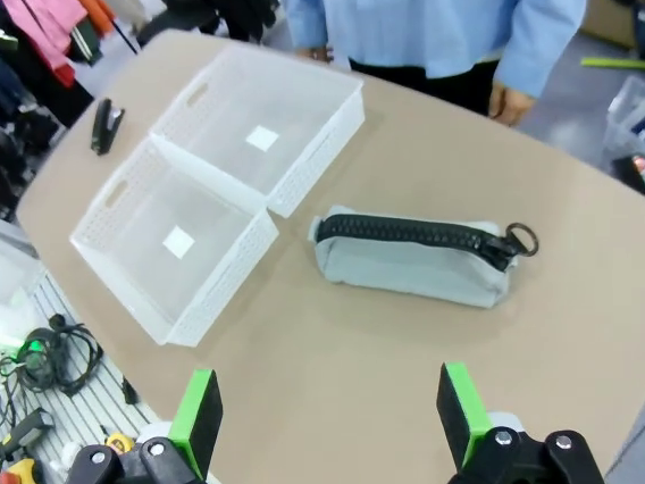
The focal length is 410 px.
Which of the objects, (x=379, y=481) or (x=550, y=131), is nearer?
(x=379, y=481)

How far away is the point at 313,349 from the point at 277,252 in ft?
0.461

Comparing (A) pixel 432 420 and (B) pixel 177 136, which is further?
(B) pixel 177 136

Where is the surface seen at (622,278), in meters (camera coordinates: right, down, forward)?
(0.356, 0.040, 0.397)

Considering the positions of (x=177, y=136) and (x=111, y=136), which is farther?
(x=111, y=136)

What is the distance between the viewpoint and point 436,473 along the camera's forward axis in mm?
376

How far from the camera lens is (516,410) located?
0.380 metres

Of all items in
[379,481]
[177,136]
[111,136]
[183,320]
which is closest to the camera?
[379,481]

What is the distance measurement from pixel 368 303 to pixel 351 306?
2.1cm

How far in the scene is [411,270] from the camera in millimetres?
475

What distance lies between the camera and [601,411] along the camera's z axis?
34.7 cm

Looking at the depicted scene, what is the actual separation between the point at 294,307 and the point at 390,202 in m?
0.180

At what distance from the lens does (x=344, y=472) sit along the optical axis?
0.404 m

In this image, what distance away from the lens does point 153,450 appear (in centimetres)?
8.8

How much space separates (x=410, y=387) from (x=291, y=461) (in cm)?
16.1

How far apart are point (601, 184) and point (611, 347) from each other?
21.2cm

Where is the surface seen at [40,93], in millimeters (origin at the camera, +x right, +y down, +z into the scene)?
(-1322, -712, 1533)

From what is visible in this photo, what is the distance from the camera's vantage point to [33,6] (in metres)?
1.225

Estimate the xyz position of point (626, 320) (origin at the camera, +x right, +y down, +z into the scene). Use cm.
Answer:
(34.9, 8.7, 37.7)

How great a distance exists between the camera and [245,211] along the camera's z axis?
0.581 metres

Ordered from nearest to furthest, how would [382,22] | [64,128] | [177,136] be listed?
[382,22] < [177,136] < [64,128]

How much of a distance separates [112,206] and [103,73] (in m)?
2.668

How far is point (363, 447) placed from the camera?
411 millimetres
